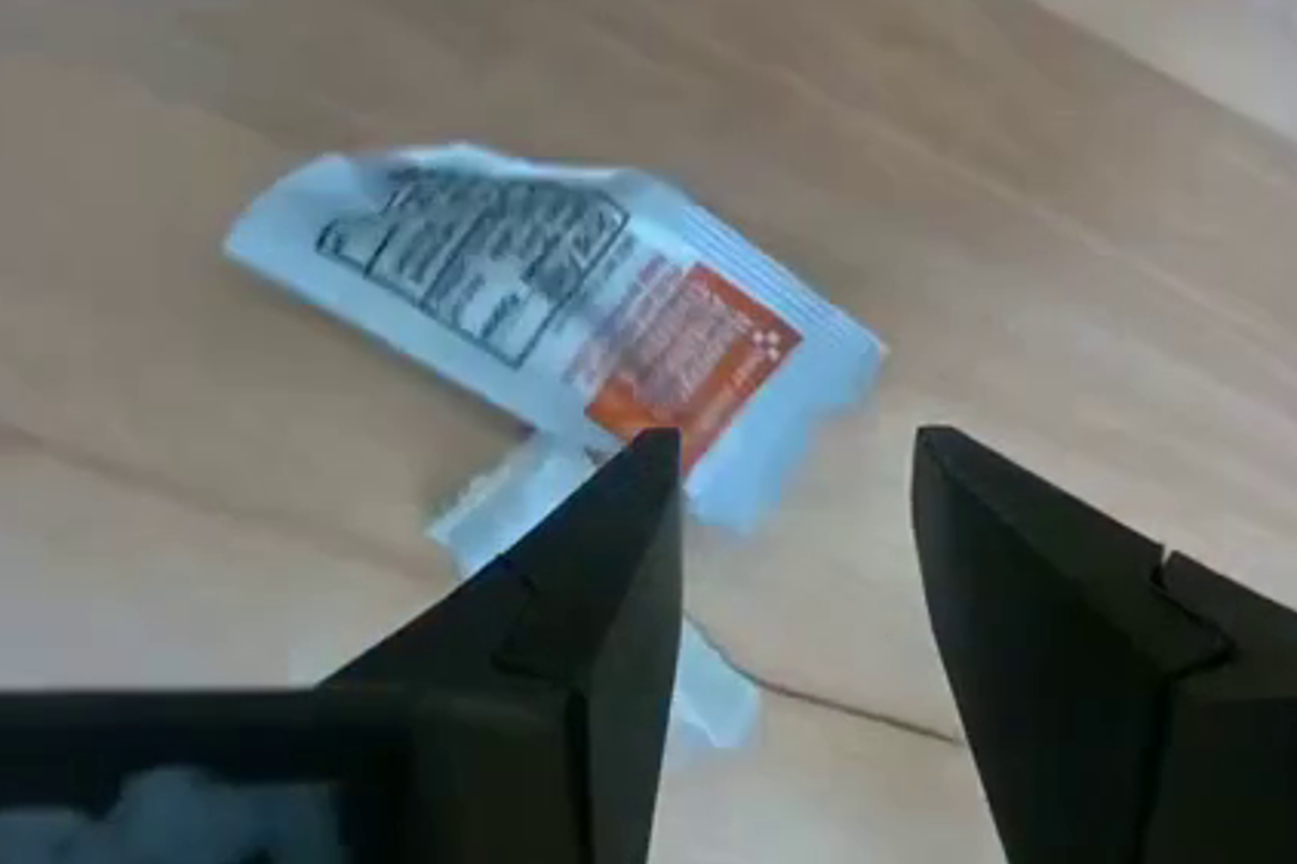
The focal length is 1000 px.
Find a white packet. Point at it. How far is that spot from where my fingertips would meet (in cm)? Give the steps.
Where the fingertips would meet: at (821, 484), depth ≈ 10.9 cm
White packet: at (542, 275), depth ≈ 10.8 cm
Forward = object depth − fingertip depth = 10.8 − 10.9 = -0.1 cm
Right of the fingertips ≈ -3.0 cm
Down from the fingertips ≈ -2.3 cm
Distance = √(forward² + right² + down²) = √((-0.1)² + (-3.0)² + (-2.3)²) = 3.8 cm
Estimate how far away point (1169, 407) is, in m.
0.123
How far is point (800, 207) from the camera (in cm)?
10.7
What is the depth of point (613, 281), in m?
0.110
